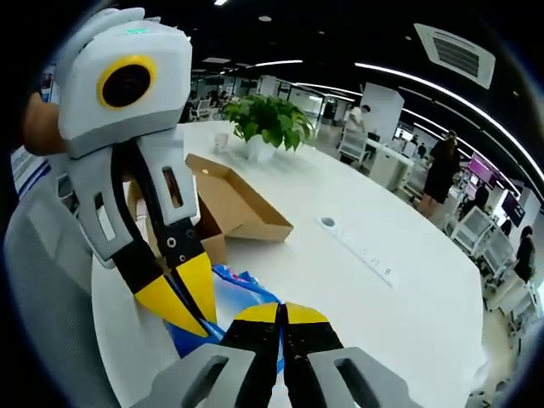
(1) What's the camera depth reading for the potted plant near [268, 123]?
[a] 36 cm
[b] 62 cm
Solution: [b]
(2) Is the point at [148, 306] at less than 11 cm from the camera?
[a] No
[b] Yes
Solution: [b]
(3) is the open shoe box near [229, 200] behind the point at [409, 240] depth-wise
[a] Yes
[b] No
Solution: [b]
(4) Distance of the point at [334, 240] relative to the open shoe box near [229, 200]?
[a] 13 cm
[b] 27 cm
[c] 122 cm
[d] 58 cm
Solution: [b]
